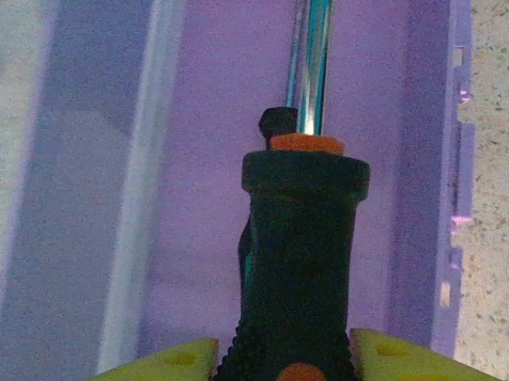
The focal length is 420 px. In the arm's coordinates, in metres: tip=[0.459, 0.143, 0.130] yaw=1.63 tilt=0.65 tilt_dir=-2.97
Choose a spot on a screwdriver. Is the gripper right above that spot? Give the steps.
Screwdriver: at (297, 260)
Where the gripper would land: (282, 355)
Gap right in the picture ≈ 0.004 m
Gap up in the picture ≈ 0.020 m
Picture right, in the arm's axes = (cos(yaw), sin(yaw)) = (cos(1.63), sin(1.63)) = (-0.059, 0.998)
Picture up, in the arm's axes = (-sin(yaw), cos(yaw)) = (-0.998, -0.059)
Move = gap right * picture right + gap up * picture up = 0.004 * (-0.059, 0.998) + 0.020 * (-0.998, -0.059) = (-0.020, 0.003) m
Goal = tip + move = (0.459, 0.143) + (-0.020, 0.003) = (0.439, 0.146) m
Distance to move = sqrt((-0.020)^2 + 0.003^2) = 0.02022 m
Lined up (within 0.02 m)? 0.02022 >= 0.02, so no
